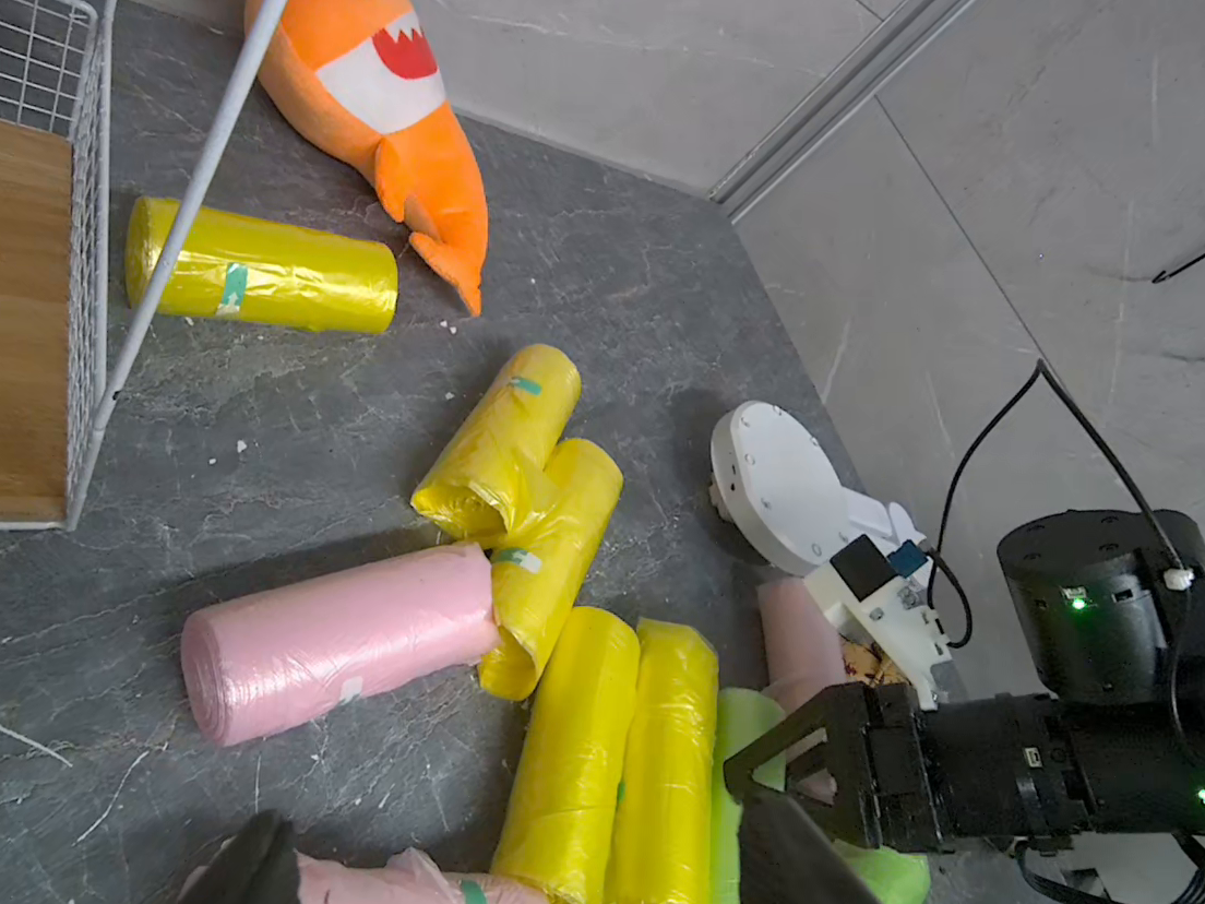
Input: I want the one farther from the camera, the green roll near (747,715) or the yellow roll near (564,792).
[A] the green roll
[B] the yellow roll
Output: [A]
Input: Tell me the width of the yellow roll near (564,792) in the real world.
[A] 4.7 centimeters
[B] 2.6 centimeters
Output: [A]
